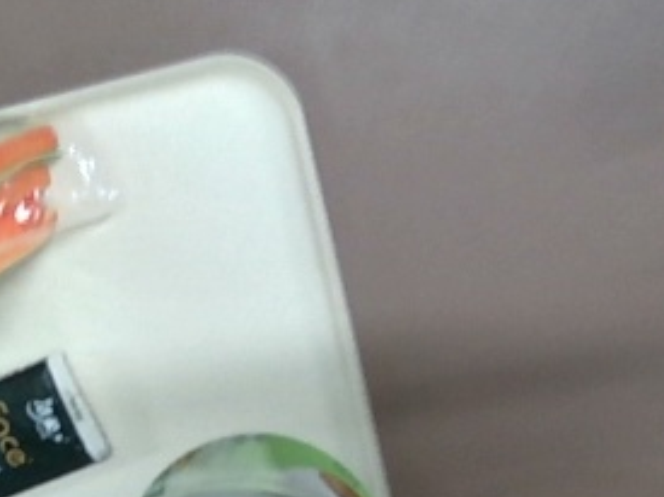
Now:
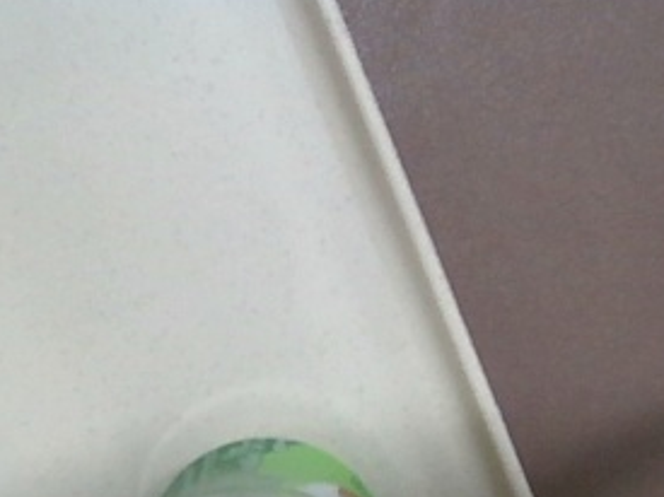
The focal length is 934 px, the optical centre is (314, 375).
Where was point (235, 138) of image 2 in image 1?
[291, 336]
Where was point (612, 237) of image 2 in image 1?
[447, 405]
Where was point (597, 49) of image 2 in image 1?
[455, 326]
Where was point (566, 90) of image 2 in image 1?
[438, 340]
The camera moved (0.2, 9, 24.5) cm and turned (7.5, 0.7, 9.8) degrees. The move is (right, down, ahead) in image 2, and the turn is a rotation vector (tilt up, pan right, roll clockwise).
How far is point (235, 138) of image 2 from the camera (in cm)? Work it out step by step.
Match in image 1: (291, 336)
Lens distortion: small
Corrected for the turn = (291, 336) rotated by (-7.5, -0.7, -9.8) degrees = (284, 463)
Disparity in y = 463 - 138 = 325 px
Pixels from centre = 463 - 375 = 88 px
Depth = (focal length * move down - pixels from centre * move ahead) / disparity = (934 * 9 - 88 * 24.5) / 325 = (8406 - 2156) / 325 = 6250 / 325 = 19.2 cm
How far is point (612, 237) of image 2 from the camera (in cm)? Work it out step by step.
Match in image 1: (447, 405)
Lens distortion: small
Corrected for the turn = (447, 405) rotated by (-7.5, -0.7, -9.8) degrees = (451, 505)
Disparity in y = 505 - 237 = 268 px
Pixels from centre = 505 - 375 = 130 px
Depth = (focal length * move down - pixels from centre * move ahead) / disparity = (934 * 9 - 130 * 24.5) / 268 = (8406 - 3185) / 268 = 5221 / 268 = 19.5 cm
